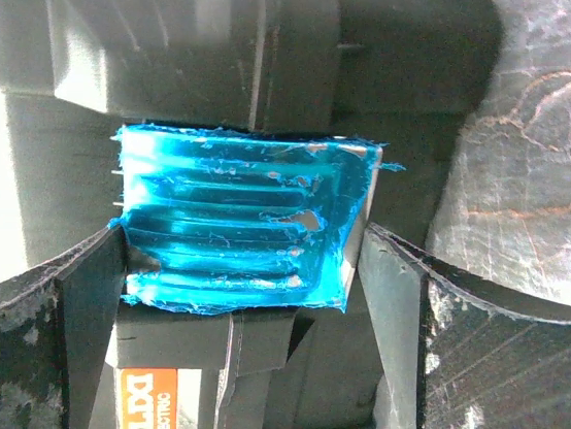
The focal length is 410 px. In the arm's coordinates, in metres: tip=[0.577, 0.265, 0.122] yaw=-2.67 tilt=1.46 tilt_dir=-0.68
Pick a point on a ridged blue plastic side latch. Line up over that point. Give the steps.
Ridged blue plastic side latch: pixel (244, 218)
Spot straight below the gripper: (473, 236)
Gap right in the picture ~ 0.018 m (measured parallel to the ground, though from here the point appears left of the landing spot)
Gap up in the picture ~ 0.002 m
Picture right, in the arm's axes = (cos(yaw), sin(yaw)) = (cos(-2.67), sin(-2.67)) = (-0.891, -0.454)
Picture up, in the arm's axes = (-sin(yaw), cos(yaw)) = (0.454, -0.891)
Move = gap right * picture right + gap up * picture up = 0.018 * (-0.891, -0.454) + 0.002 * (0.454, -0.891) = (-0.015, -0.010) m
Target = tip + move = (0.577, 0.265) + (-0.015, -0.010) = (0.562, 0.255) m
Distance to move = sqrt((-0.015)**2 + (-0.010)**2) = 0.018 m
Already lined up (within 0.02 m)? 0.018 < 0.02, so yes
